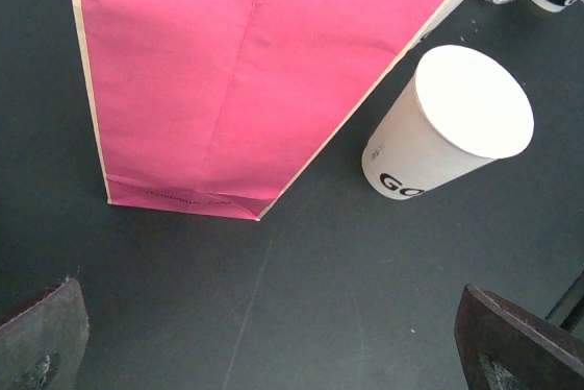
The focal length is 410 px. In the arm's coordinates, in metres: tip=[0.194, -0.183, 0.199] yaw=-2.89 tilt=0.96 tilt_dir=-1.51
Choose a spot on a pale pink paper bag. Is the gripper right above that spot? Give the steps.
Pale pink paper bag: at (237, 34)
Spot straight below the gripper: (196, 356)
Offset right in the image ≈ -0.012 m (as if seen from straight overhead; perspective puts the point's pixel right of the landing spot)
Offset up in the image ≈ 0.089 m
Image right, in the arm's axes = (cos(yaw), sin(yaw)) = (cos(-2.89), sin(-2.89)) = (-0.969, -0.249)
Image up, in the arm's axes = (-sin(yaw), cos(yaw)) = (0.249, -0.969)
Move = offset right · image right + offset up · image up = -0.012 · (-0.969, -0.249) + 0.089 · (0.249, -0.969) = (0.034, -0.083) m
Goal = tip + move = (0.194, -0.183) + (0.034, -0.083) = (0.228, -0.266) m
Length of the move = √(0.034² + (-0.083)²) = 0.090 m
Lined up (within 0.02 m)? 0.090 ≥ 0.02, so no
